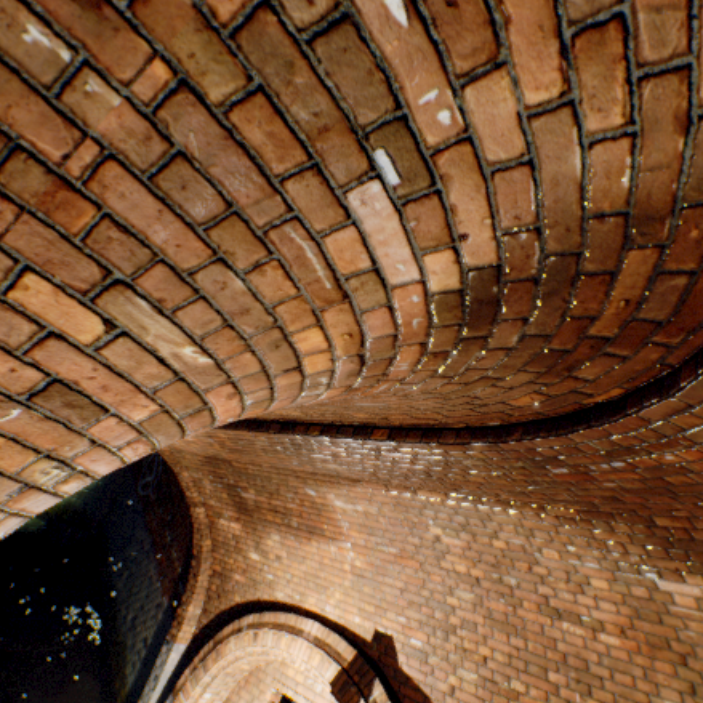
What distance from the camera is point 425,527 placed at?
4.32 metres

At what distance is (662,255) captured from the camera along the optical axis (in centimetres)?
125

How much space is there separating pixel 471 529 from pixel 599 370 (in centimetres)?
256

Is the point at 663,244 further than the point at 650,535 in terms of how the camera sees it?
No

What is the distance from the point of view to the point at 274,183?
3.47 ft

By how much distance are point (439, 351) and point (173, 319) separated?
805 millimetres

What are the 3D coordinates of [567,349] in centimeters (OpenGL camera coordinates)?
(71, 0, -165)

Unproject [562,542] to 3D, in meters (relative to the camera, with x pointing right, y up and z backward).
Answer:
(1.47, -1.32, -3.35)

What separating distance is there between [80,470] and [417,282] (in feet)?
3.40

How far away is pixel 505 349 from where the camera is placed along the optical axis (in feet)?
5.43

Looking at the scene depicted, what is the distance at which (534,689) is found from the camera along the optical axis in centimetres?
379

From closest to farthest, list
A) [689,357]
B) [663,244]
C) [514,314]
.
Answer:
[663,244], [514,314], [689,357]

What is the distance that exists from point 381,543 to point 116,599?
6714 millimetres

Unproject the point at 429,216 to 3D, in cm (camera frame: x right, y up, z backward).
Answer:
(17, 29, -116)

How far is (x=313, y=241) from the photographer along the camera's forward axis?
116cm

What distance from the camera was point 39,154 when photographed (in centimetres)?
96

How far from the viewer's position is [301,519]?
5.73 m

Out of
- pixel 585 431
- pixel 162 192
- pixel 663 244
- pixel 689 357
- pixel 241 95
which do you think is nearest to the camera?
pixel 241 95

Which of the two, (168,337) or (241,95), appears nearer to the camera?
(241,95)

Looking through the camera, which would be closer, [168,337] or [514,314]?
[168,337]

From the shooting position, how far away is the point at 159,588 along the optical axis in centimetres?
834

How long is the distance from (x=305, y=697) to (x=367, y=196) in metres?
6.24

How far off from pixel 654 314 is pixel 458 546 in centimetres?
322
